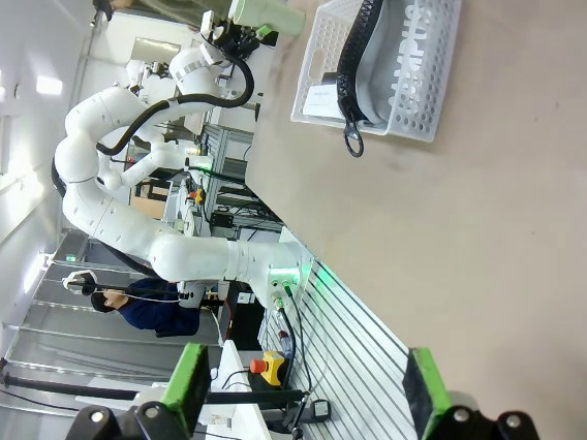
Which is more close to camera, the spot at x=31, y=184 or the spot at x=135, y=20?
That would be the spot at x=31, y=184.
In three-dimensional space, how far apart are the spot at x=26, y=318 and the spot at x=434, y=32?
It's about 4.11 metres.
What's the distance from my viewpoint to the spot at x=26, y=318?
About 3.03 metres from the camera.
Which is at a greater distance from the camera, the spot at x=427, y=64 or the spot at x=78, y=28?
The spot at x=78, y=28 is the farther one.
